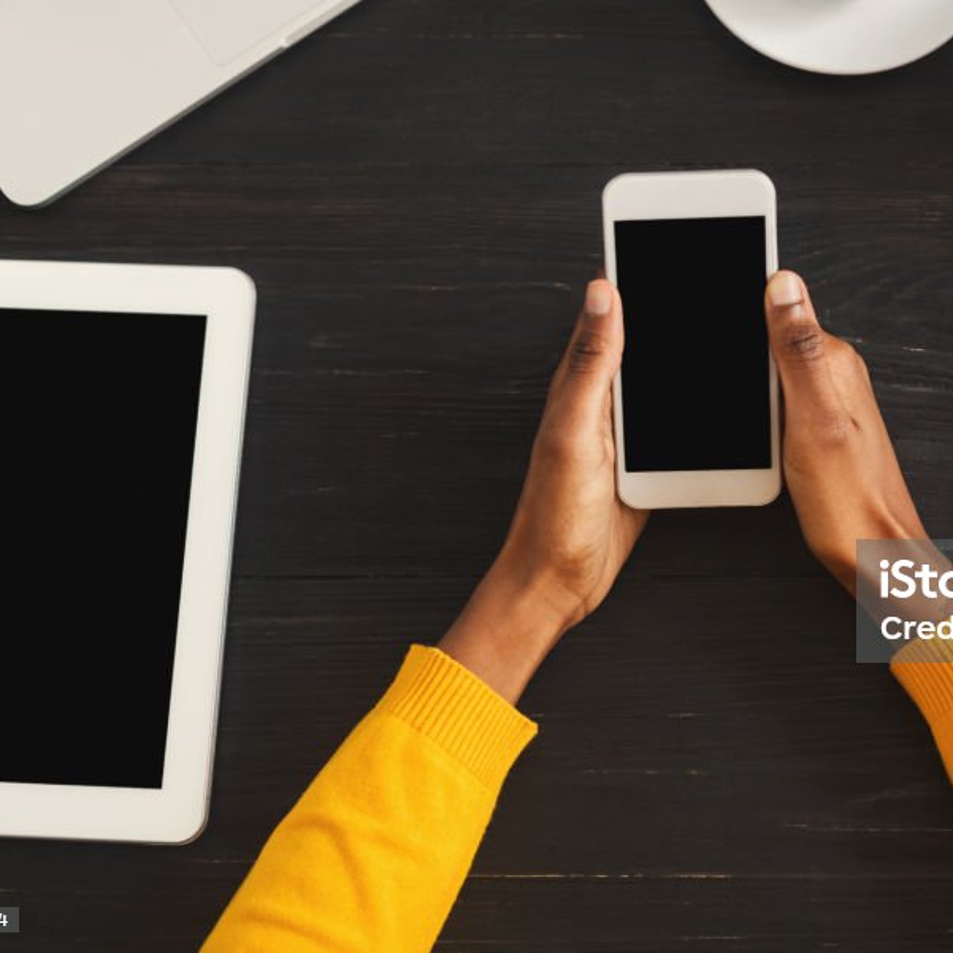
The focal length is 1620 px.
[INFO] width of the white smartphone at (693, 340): 5.7 centimetres.
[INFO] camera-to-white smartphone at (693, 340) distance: 66.6 centimetres.
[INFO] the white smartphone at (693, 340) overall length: 13.6 centimetres.
